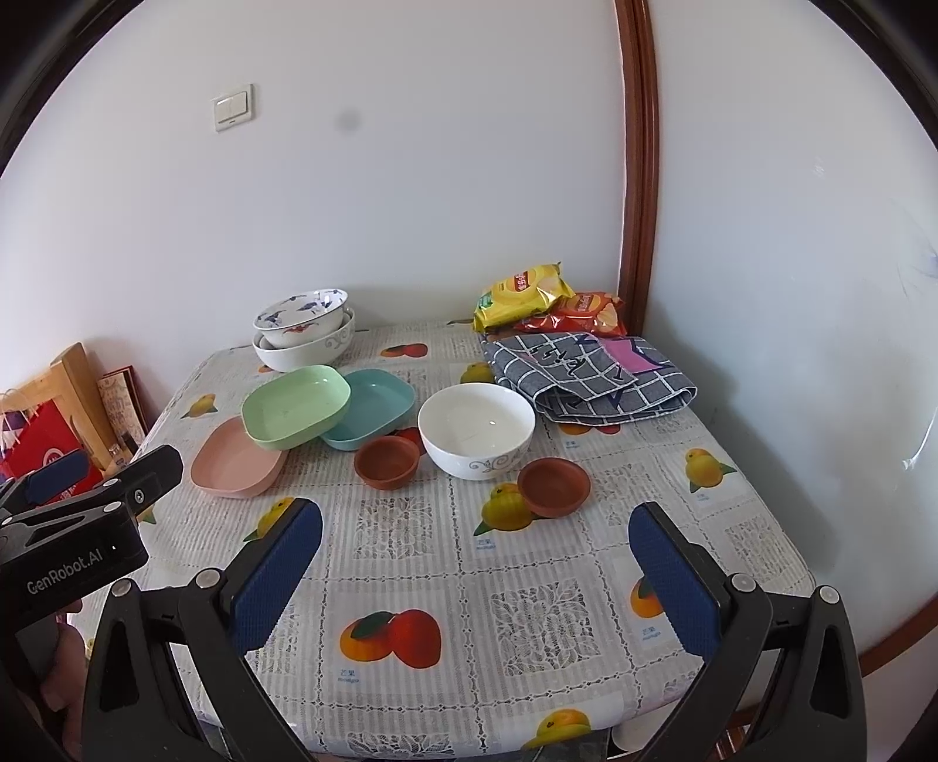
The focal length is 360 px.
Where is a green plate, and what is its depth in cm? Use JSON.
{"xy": [298, 405], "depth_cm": 44.5}
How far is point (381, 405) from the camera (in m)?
0.490
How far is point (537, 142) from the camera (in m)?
0.572
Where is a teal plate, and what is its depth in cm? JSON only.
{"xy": [382, 400], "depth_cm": 49.8}
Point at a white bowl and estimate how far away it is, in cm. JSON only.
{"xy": [476, 429], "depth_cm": 41.7}
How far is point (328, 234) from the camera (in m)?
0.612
